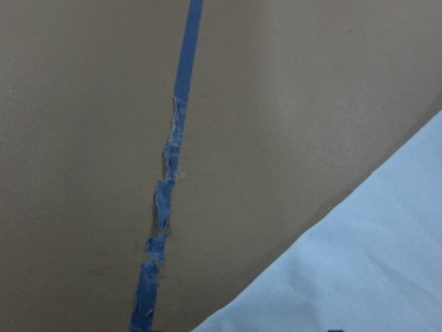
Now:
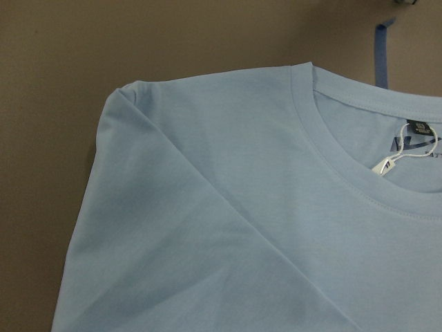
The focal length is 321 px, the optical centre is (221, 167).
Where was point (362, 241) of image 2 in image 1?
out of view
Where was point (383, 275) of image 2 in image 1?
out of view
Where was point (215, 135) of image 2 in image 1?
out of view
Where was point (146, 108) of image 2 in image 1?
out of view
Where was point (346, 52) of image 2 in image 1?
out of view
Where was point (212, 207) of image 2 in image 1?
out of view
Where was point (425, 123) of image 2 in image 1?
out of view
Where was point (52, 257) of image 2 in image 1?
out of view
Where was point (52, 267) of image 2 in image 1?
out of view
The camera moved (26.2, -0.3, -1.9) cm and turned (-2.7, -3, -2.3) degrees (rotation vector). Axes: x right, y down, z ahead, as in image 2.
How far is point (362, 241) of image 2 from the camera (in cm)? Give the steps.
Same point in image 1: out of view, so can't triangulate
Estimated depth: about 20.4 cm
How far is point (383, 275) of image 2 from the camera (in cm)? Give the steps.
Same point in image 1: out of view, so can't triangulate
Estimated depth: about 19.7 cm
